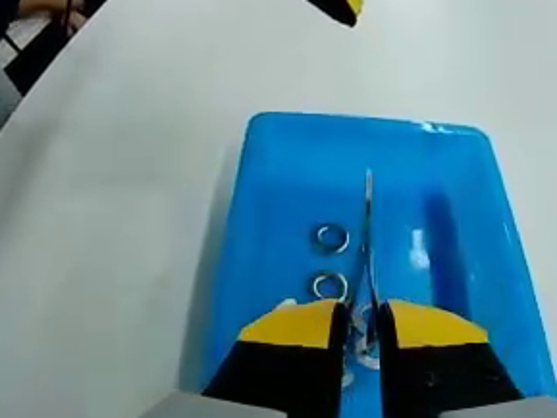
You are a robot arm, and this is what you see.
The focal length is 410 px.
Q: Give me the depth of the point at (x=336, y=70). [millimetres] Roughly is fine. Reply in plain English.
A: Close to 303 millimetres.
Q: Pick the farther one: the point at (x=272, y=203) or the point at (x=247, y=176). Reply in plain English.
A: Looks like the point at (x=272, y=203).
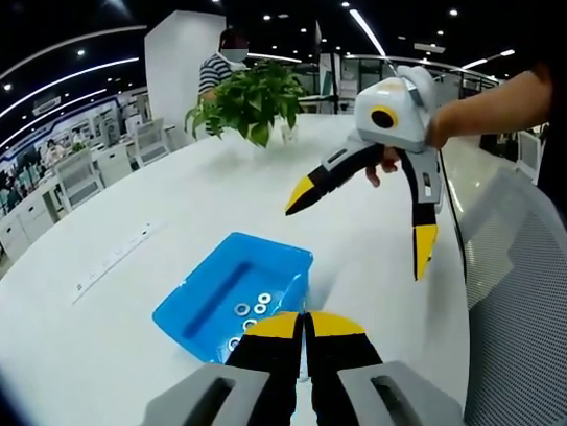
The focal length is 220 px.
Q: Give me the depth of the point at (x=416, y=143). [millimetres] Roughly is fine. Reply in plain English.
A: Close to 176 millimetres.
Q: Pick the farther one: the point at (x=320, y=140) or the container seen at (x=218, y=294). Reply in plain English.
A: Looks like the point at (x=320, y=140).
